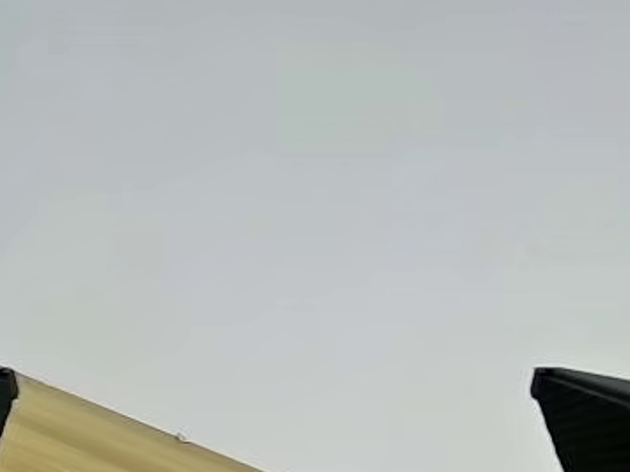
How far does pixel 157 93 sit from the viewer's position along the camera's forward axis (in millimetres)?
783

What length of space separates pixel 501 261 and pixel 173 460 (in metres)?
0.504

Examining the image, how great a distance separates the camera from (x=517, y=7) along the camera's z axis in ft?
2.294

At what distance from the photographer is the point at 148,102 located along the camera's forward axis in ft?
2.575

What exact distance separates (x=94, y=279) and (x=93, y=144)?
0.196 m

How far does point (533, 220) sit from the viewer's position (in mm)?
688

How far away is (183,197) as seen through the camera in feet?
2.535

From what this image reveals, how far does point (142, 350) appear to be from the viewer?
781mm

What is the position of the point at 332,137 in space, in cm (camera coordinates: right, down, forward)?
(2.2, -12.4, 73.4)

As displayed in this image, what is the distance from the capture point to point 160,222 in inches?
30.66

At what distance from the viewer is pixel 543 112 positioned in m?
0.689

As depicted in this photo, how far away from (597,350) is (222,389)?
49.3cm

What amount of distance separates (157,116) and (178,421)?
0.442 metres

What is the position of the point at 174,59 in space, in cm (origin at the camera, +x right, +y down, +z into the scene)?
(-19.3, -23.7, 77.9)

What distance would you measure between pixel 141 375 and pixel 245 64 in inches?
18.27

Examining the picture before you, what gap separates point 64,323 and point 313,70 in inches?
20.47

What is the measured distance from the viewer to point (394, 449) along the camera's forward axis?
2.322 feet

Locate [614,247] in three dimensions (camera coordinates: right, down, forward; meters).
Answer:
(0.353, 0.017, 0.670)
